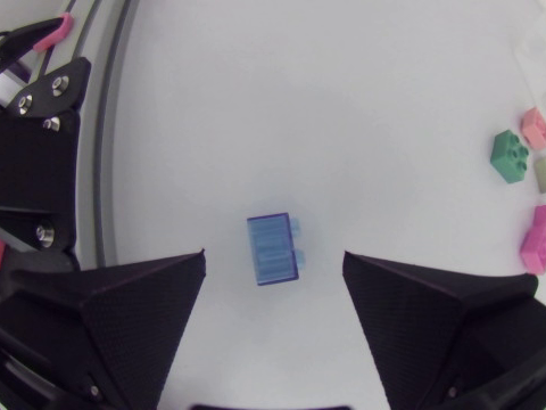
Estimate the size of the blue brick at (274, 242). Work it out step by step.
True size ≈ 3.1 cm
Endpoints: (270, 215), (281, 281)
Size in pixels = √((281 − 270)² + (281 − 215)²) = 67 px
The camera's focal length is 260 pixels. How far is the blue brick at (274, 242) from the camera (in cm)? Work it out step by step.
Depth = focal length × true size / size in pixels = 260 × 3.1 / 67 = 12.0 cm
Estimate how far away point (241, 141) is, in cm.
15.4
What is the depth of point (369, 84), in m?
0.16
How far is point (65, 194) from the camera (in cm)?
9.8
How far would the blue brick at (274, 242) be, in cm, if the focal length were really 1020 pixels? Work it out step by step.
Depth = focal length × true size / size in pixels = 1020 × 3.1 / 67 = 47.2 cm
